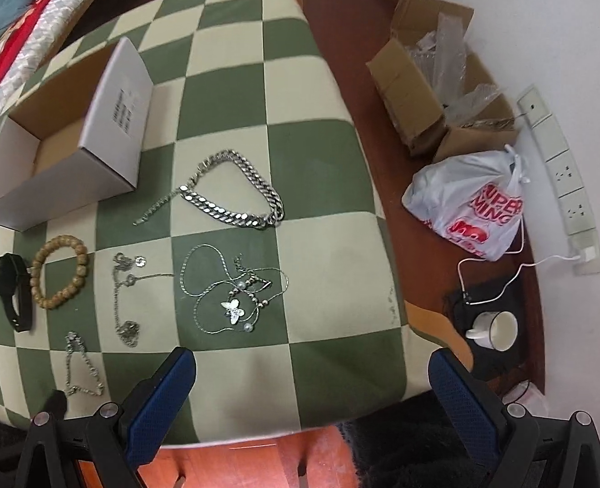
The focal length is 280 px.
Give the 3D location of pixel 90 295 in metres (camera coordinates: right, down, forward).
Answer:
(-0.168, 0.036, 0.176)

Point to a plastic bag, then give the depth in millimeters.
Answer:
[472,214], 494 millimeters

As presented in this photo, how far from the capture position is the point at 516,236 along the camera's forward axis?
0.568 meters

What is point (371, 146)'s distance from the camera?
69.1cm

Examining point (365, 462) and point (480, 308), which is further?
point (480, 308)

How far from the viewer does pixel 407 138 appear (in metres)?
0.593

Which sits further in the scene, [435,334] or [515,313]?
[515,313]

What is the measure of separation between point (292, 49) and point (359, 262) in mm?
211

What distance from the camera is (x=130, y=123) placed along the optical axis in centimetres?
17.8

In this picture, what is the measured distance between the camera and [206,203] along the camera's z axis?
7.40 inches

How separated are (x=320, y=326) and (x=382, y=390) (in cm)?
6.2

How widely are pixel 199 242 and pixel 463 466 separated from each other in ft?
0.895

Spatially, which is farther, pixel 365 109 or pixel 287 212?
pixel 365 109

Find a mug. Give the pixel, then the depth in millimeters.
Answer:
[495,328], 481 millimeters

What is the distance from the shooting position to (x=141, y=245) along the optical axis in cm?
18.4

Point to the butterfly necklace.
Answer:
(233, 293)

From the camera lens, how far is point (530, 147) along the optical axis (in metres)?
0.479

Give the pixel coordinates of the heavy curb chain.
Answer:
(233, 198)

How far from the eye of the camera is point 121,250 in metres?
0.183

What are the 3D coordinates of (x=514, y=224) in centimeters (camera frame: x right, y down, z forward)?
(46.7, -5.5, 48.0)

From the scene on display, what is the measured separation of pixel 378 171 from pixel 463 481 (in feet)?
2.171
